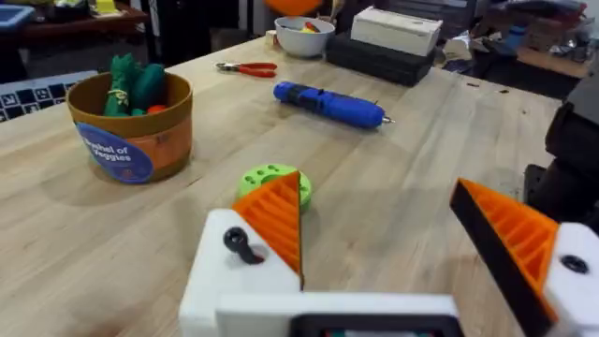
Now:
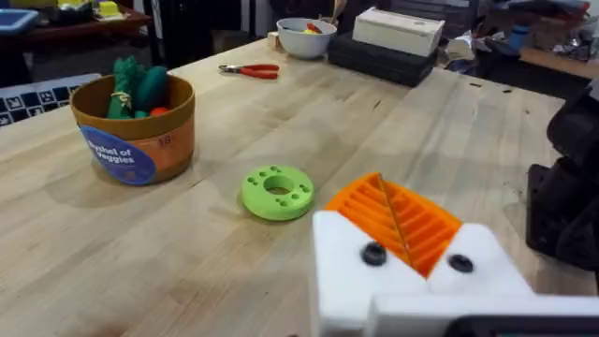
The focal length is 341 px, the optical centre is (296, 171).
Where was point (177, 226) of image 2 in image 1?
[174, 224]
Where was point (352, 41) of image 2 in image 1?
[350, 40]
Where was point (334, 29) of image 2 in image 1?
[332, 28]
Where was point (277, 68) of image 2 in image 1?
[275, 67]
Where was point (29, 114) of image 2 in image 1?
[24, 111]
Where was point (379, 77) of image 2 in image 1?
[377, 76]
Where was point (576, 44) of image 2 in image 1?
[572, 45]
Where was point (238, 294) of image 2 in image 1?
hidden
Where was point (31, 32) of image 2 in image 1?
[27, 28]
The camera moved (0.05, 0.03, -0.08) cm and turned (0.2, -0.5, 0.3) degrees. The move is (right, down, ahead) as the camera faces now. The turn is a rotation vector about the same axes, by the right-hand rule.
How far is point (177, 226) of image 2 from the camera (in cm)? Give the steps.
Same point in image 1: (174, 224)
Lens distortion: small
Corrected for the turn = (174, 224) rotated by (-0.2, 0.5, -0.3) degrees = (178, 226)
Disparity in x = 178 − 177 = 1 px, too small to triangulate
Depth ≈ 37.6 cm
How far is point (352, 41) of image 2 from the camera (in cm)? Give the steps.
Same point in image 1: (350, 40)
Lens distortion: small
Corrected for the turn = (350, 40) rotated by (-0.2, 0.5, -0.3) degrees = (352, 41)
Disparity in x = 352 − 352 = 0 px, too small to triangulate
Depth ≈ 82.2 cm
